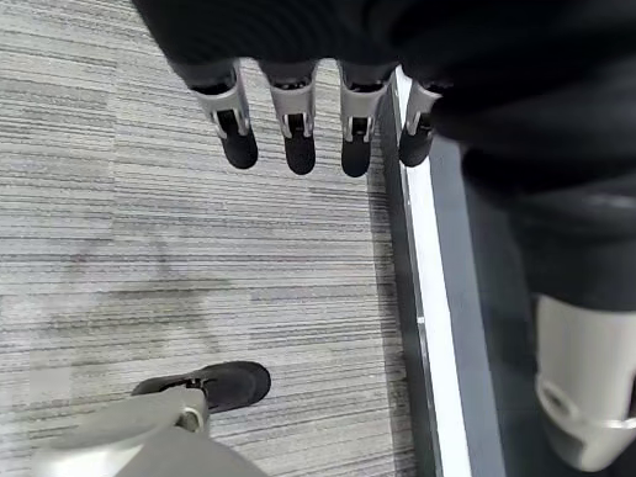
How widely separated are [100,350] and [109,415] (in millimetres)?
316

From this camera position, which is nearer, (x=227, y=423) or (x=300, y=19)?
(x=300, y=19)

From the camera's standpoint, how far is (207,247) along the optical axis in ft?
2.089

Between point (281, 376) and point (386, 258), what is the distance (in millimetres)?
293

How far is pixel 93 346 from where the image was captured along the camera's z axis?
1.826 feet

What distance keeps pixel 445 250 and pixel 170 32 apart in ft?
1.881

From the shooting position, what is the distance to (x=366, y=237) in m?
0.739

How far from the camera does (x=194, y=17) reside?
72 millimetres

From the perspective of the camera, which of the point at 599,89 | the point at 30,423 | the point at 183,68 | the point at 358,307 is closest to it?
the point at 599,89

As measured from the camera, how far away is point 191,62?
0.291 ft

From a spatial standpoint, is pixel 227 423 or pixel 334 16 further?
pixel 227 423

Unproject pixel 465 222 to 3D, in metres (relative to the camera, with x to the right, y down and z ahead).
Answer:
(0.247, -0.027, 0.626)

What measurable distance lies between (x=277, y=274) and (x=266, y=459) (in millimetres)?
288

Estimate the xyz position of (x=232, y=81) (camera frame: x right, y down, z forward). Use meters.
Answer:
(-0.026, -0.048, 0.125)

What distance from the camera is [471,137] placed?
0.056m

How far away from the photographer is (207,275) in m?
0.627

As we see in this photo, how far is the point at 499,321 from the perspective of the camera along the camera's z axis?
60.7 cm
